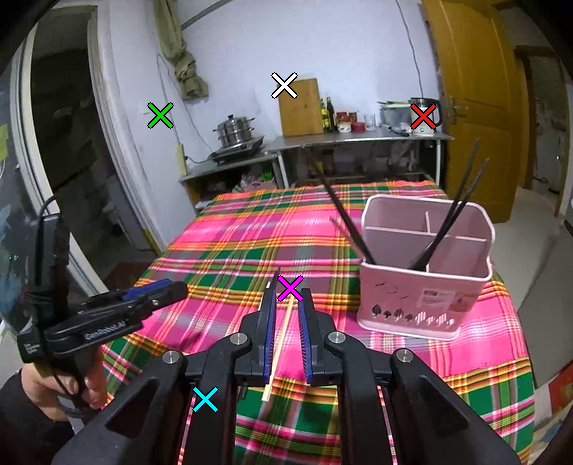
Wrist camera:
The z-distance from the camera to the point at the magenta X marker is 13.5 inches.
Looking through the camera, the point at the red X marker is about 36.0 inches away.
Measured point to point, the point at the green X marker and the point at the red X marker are 64.7 inches apart.
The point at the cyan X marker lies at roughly 1.9 inches from the camera.
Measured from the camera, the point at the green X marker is 45.3 inches away.
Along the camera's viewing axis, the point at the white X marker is 52.4 inches out.
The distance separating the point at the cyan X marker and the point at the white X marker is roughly 68.5 inches.
